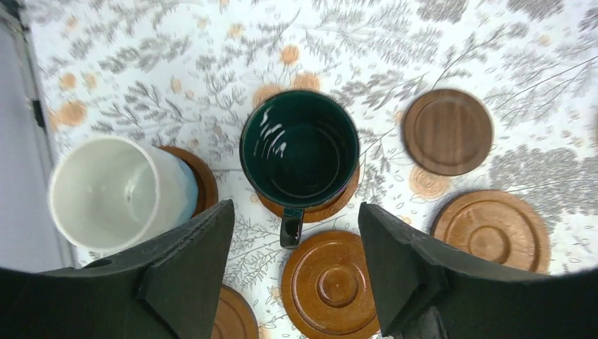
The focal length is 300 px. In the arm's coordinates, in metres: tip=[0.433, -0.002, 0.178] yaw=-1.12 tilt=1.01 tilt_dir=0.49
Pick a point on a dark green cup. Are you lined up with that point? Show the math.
Dark green cup: at (300, 141)
Going straight down, the gripper lands at: (302, 212)
Error right in the picture ≈ -0.005 m
Error up in the picture ≈ 0.068 m
Picture right, in the arm's axes = (cos(yaw), sin(yaw)) = (cos(-1.12), sin(-1.12)) = (0.436, -0.900)
Picture up, in the arm's axes = (-sin(yaw), cos(yaw)) = (0.900, 0.436)
Move = error right * picture right + error up * picture up = -0.005 * (0.436, -0.900) + 0.068 * (0.900, 0.436) = (0.059, 0.034) m
Goal = tip + move = (0.433, -0.002) + (0.059, 0.034) = (0.492, 0.032) m
Distance to move = sqrt(0.059^2 + 0.034^2) = 0.068 m
Lined up (within 0.02 m)? 0.068 >= 0.02, so no
